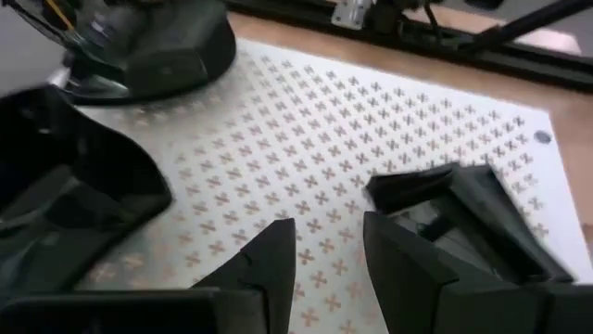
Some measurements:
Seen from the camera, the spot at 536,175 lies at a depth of 0.177m.
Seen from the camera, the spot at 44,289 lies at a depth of 0.105m.
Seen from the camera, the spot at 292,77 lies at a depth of 0.209m.
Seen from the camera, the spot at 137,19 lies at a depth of 0.199m.
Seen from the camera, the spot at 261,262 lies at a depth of 0.069m.
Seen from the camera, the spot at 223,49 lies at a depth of 0.198m.
